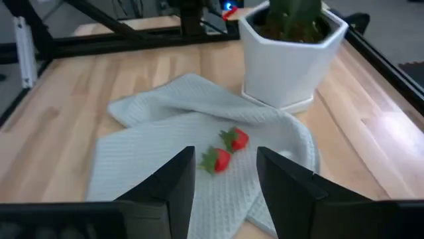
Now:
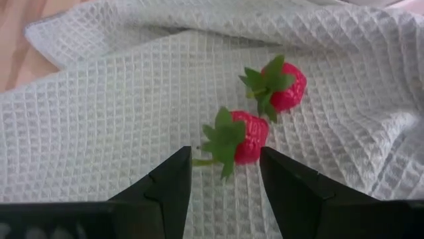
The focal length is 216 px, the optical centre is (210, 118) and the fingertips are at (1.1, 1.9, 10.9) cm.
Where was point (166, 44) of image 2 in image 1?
[184, 117]
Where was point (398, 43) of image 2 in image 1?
[283, 124]
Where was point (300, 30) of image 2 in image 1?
[245, 116]
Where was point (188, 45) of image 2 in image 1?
[195, 118]
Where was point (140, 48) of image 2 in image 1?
[171, 119]
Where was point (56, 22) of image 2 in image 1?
[125, 103]
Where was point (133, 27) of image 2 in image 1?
[166, 108]
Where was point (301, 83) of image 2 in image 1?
[245, 138]
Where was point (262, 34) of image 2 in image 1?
[229, 116]
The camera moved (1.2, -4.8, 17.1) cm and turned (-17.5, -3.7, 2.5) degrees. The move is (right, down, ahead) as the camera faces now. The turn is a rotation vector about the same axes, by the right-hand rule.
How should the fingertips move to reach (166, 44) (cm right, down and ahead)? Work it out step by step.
Match in image 1: (184, 117)
Lens distortion: small
Corrected for the turn = (184, 117) rotated by (17.5, 3.7, -2.5) degrees = (196, 50)
Shift in x = 196 - 166 = 30 px
Pixels from centre = 196 - 210 = -14 px
Depth = (focal length · move right - pixels from centre · move ahead) / shift = (216 · 1.2 - (-14) · 17.1) / 30 = (259.2 - (-239.4)) / 30 = 498.6 / 30 = 16.6 cm
Right of the camera = (x - centre x) · depth / focal length = (166 - 210) · 16.6 / 216 = -3.4 cm
Down from the camera = (y - centre y) · depth / focal length = (44 - 118) · 16.6 / 216 = -5.7 cm
Offset = (right, down, depth) - fingertips = (-3.4, -5.7, 16.6) - (1.1, 1.9, 10.9) = (-4.5, -7.6, 5.7) cm
Would the fingertips close on that exact spot? no
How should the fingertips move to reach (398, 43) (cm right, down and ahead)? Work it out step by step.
Match in image 1: (283, 124)
Lens distortion: small
Corrected for the turn = (283, 124) rotated by (17.5, 3.7, -2.5) degrees = (301, 52)
Shift in x = 301 - 398 = -97 px
Pixels from centre = 301 - 210 = 91 px
Depth = (focal length · move right - pixels from centre · move ahead) / shift = (216 · 1.2 - 91 · 17.1) / (-97) = (259.2 - 1556.1) / (-97) = -1296.9 / (-97) = 13.4 cm
Right of the camera = (x - centre x) · depth / focal length = (398 - 210) · 13.4 / 216 = 11.7 cm
Down from the camera = (y - centre y) · depth / focal length = (43 - 118) · 13.4 / 216 = -4.7 cm
Offset = (right, down, depth) - fingertips = (11.7, -4.7, 13.4) - (1.1, 1.9, 10.9) = (10.6, -6.6, 2.5) cm
Would the fingertips close on that exact spot? no
